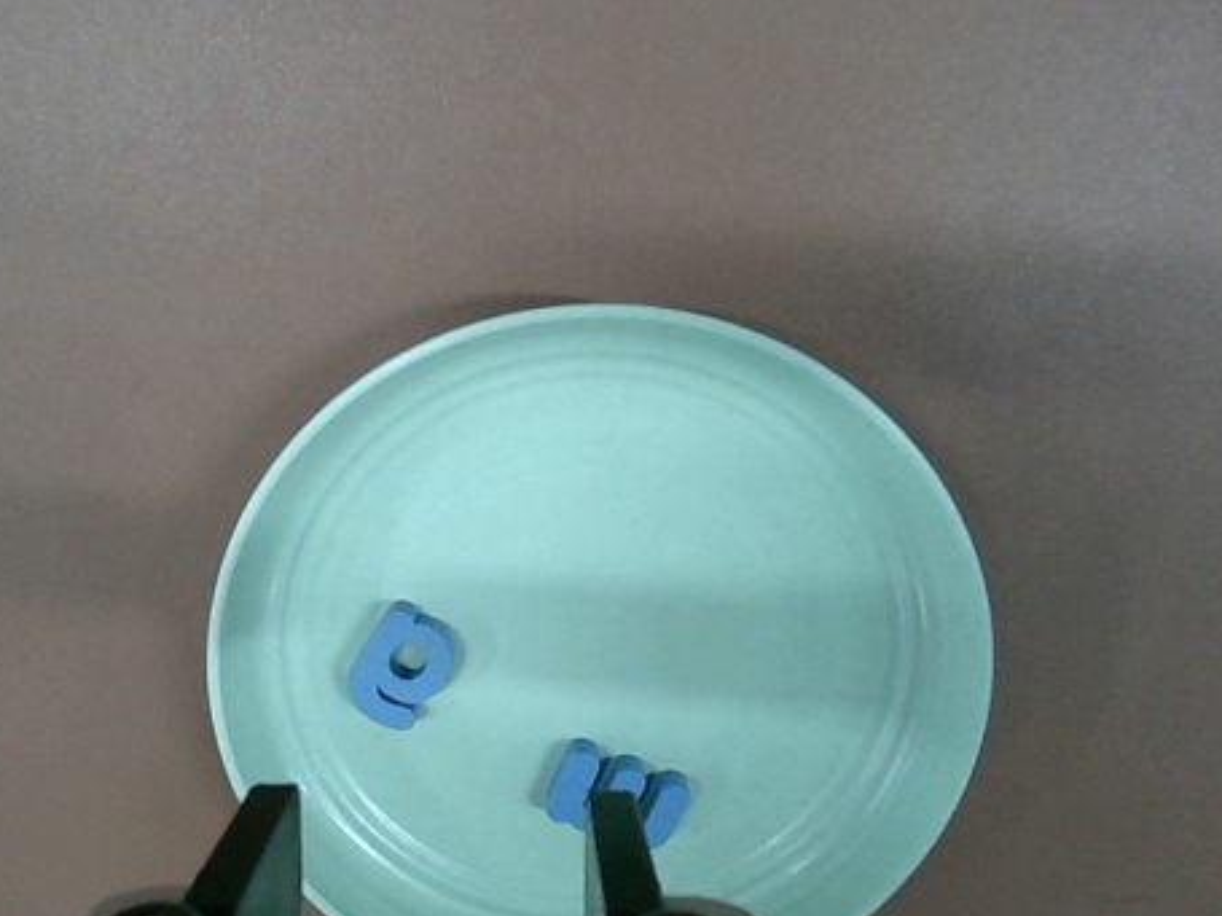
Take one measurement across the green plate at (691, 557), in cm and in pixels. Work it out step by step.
Actual span ≈ 19.7 cm
Edge pixels: (219, 733), (977, 568)
Span in pixels = √((977 - 219)² + (733 - 568)²) = 776 px
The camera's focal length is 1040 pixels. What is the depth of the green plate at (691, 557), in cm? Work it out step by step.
Depth = focal length · actual span / span in pixels = 1040 · 19.7 / 776 = 26.4 cm
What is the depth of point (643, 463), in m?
0.27
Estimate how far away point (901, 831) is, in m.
0.28
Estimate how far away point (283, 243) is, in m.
0.26
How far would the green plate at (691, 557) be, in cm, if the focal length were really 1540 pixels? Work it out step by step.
Depth = focal length · actual span / span in pixels = 1540 · 19.7 / 776 = 39.1 cm
